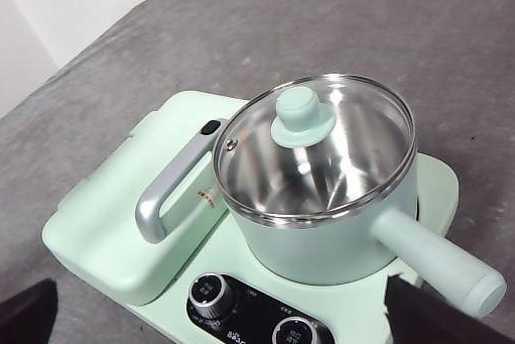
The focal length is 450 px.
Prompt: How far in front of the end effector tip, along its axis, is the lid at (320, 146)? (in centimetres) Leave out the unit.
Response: 21.1

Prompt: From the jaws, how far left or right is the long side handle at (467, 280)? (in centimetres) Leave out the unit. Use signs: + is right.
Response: 14.1

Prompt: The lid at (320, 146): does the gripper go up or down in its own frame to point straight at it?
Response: down

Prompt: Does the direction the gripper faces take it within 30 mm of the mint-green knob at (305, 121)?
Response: No

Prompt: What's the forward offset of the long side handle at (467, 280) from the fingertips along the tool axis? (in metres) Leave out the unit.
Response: 0.121

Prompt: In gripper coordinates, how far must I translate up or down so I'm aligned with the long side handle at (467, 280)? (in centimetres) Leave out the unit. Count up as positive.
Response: -7.6

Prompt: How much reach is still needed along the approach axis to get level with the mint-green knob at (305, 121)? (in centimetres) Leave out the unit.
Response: 21.5

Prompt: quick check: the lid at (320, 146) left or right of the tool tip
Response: right

